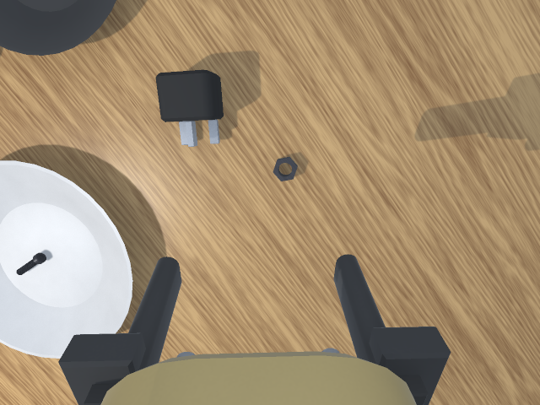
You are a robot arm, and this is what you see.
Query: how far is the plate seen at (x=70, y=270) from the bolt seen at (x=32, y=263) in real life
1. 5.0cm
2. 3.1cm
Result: 2. 3.1cm
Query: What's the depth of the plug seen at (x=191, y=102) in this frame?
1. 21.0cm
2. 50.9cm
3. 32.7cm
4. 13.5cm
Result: 1. 21.0cm
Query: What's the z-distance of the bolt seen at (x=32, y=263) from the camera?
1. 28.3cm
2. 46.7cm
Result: 1. 28.3cm
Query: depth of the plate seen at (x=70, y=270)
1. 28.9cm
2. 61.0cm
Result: 1. 28.9cm
